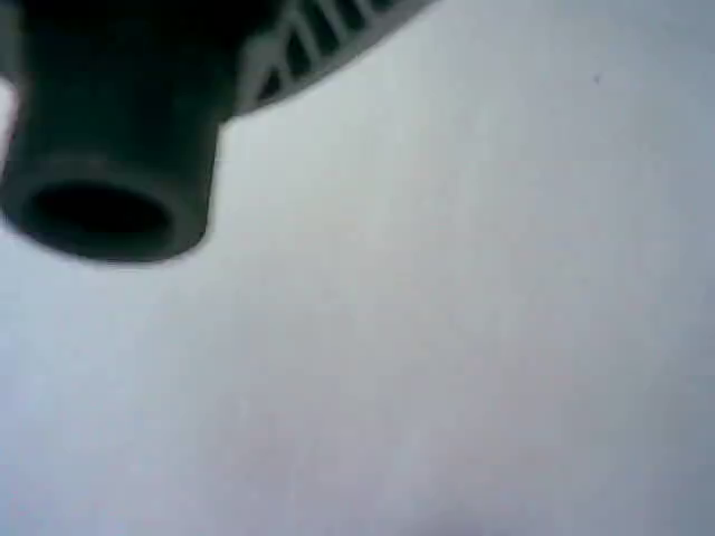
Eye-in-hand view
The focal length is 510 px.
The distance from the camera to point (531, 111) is 222 millimetres.
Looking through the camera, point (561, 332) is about 217 millimetres away.
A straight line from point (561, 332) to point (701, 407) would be 65 millimetres long.
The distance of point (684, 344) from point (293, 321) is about 166 millimetres.
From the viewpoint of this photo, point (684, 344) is 214 millimetres away.
